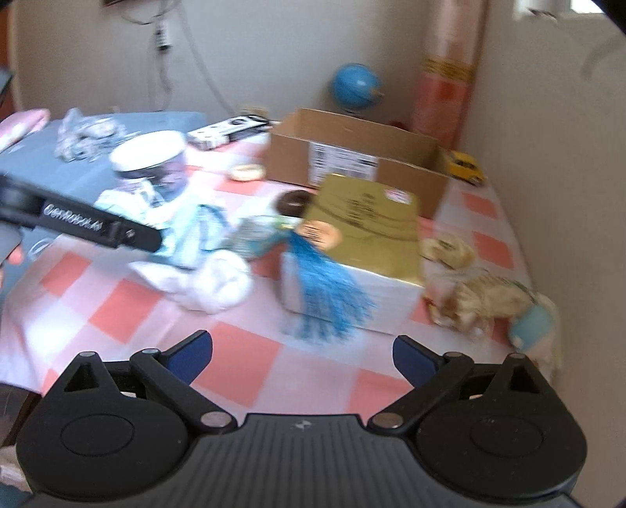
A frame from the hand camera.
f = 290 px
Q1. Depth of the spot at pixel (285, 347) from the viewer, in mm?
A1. 205 millimetres

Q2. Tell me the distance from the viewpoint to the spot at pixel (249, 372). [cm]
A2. 18.9 centimetres

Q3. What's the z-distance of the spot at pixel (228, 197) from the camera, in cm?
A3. 34.2 centimetres

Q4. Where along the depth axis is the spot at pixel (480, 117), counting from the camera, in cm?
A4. 57.2 centimetres

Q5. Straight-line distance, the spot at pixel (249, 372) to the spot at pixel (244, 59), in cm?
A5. 146.4 centimetres

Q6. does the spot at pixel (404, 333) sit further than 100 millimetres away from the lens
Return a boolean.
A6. true

